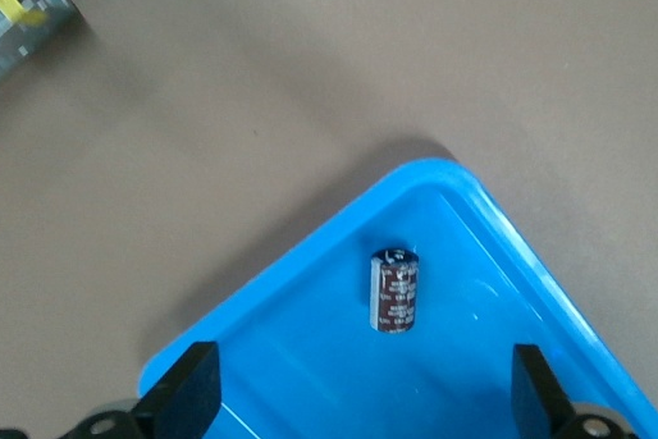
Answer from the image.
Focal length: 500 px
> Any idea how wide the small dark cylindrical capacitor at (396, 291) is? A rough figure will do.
0.03 meters
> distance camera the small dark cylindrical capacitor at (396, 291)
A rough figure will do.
0.30 meters
